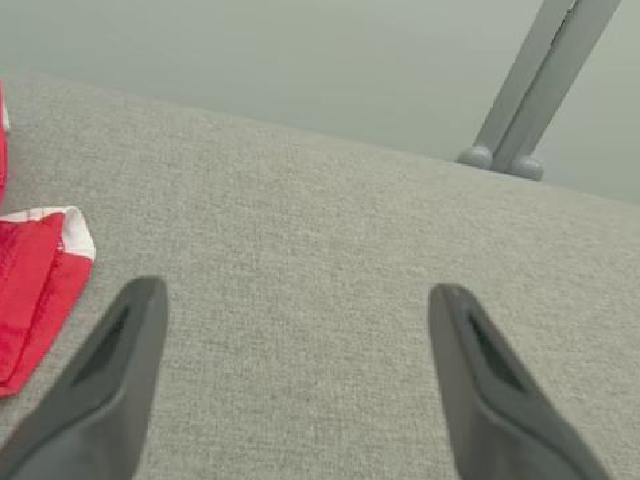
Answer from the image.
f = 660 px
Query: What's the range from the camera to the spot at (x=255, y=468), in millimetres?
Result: 198
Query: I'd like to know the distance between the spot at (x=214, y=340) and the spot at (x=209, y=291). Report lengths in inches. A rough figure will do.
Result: 1
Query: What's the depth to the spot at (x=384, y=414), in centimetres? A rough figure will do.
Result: 23
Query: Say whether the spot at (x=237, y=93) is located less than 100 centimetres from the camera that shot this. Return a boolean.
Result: true
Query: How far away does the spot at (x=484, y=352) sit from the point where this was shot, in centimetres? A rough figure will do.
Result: 9
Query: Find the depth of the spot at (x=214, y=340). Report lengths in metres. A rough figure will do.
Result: 0.23
